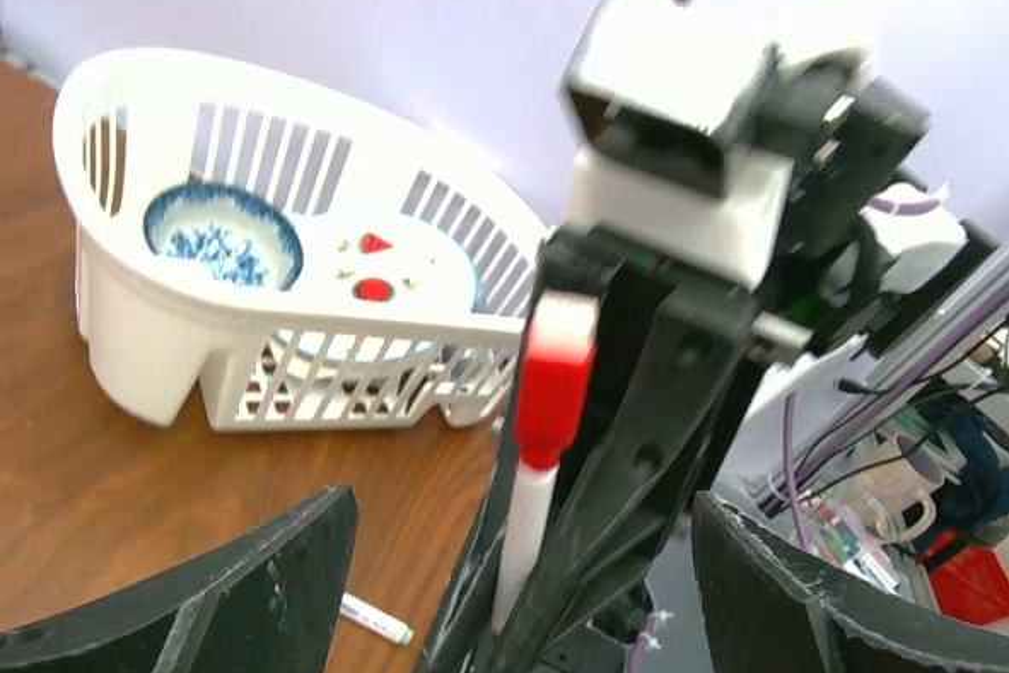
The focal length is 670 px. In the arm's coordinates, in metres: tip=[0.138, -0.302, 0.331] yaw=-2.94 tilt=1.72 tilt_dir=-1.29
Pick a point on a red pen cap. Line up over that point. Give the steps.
Red pen cap: at (559, 356)
Going straight down, the gripper lands at: (520, 504)
Gap right in the picture ≈ -0.012 m (as if seen from straight overhead; perspective puts the point's pixel right of the landing spot)
Gap up in the picture ≈ 0.001 m
Picture right, in the arm's axes = (cos(yaw), sin(yaw)) = (cos(-2.94), sin(-2.94)) = (-0.980, -0.200)
Picture up, in the arm's axes = (-sin(yaw), cos(yaw)) = (0.200, -0.980)
Move = gap right × picture right + gap up × picture up = -0.012 × (-0.980, -0.200) + 0.001 × (0.200, -0.980) = (0.012, 0.001) m
New position = tip + move = (0.138, -0.302) + (0.012, 0.001) = (0.150, -0.301) m
Distance to move = √(0.012² + 0.001²) = 0.012 m
Lined up before the move (within 0.02 m)? 0.012 < 0.02, so yes
